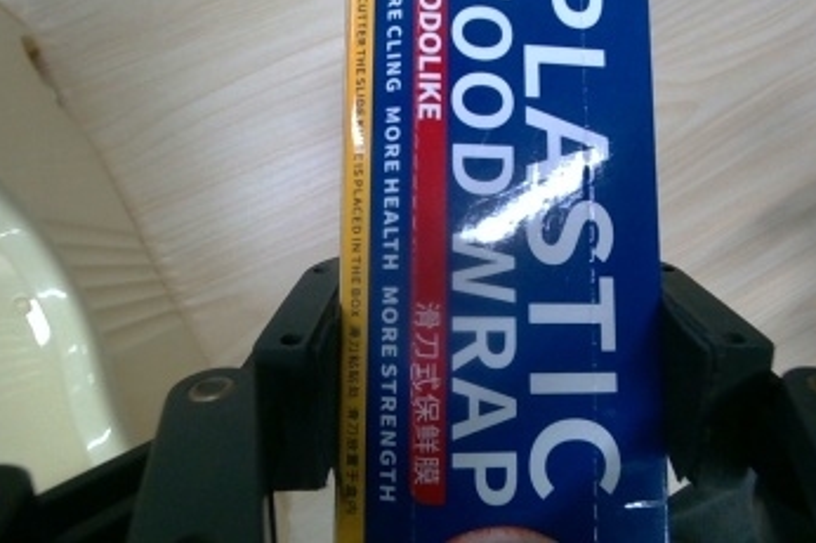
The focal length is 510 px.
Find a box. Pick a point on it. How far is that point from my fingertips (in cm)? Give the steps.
Where the fingertips would meet: at (483, 289), depth ≈ 11.2 cm
Box: at (501, 395), depth ≈ 8.5 cm
Forward = object depth − fingertip depth = 8.5 − 11.2 = -2.7 cm
Right of the fingertips ≈ 0.0 cm
Down from the fingertips ≈ 1.6 cm
Distance = √(forward² + right² + down²) = √((-2.7)² + 0.0² + 1.6²) = 3.1 cm
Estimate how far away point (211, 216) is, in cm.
29.1
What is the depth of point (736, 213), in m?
0.360
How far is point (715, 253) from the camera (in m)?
0.358
